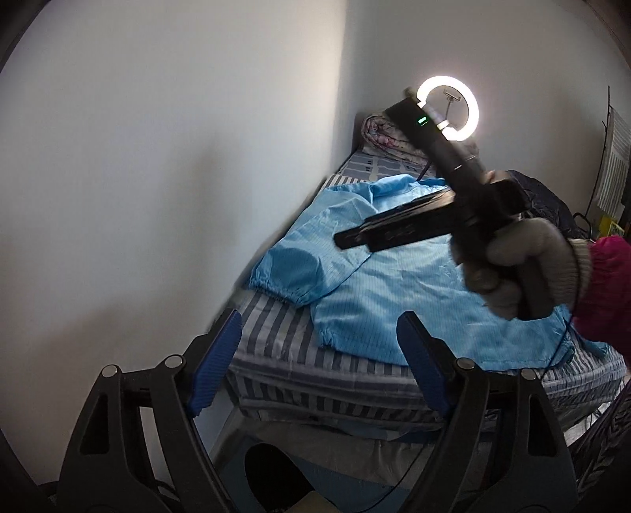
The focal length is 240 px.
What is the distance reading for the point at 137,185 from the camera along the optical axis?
16.1 centimetres

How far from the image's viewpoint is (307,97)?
1.581ft

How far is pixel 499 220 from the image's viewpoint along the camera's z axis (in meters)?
0.138

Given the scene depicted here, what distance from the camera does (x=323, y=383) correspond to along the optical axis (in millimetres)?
273

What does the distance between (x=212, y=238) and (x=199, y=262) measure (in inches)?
1.50

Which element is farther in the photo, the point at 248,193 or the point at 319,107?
the point at 319,107

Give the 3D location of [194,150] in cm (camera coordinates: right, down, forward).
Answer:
(-13.0, -10.7, 22.0)

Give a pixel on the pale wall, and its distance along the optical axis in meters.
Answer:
(158, 178), 0.183 meters

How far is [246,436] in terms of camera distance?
423 millimetres

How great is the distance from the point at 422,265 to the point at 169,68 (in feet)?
1.616

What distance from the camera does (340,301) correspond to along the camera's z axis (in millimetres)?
345

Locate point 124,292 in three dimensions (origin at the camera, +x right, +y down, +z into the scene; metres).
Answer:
(-0.173, 0.037, 0.167)

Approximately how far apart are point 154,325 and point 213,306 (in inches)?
4.75

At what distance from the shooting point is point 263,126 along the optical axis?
346mm

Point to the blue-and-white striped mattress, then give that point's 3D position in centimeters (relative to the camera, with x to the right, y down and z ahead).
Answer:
(284, 339), at (-4.2, 11.7, 30.6)

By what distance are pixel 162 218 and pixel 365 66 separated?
4.820ft

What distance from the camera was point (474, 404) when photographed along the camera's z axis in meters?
0.051

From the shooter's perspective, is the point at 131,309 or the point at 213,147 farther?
the point at 213,147

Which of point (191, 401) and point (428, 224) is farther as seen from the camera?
point (428, 224)

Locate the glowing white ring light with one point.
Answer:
[454,115]
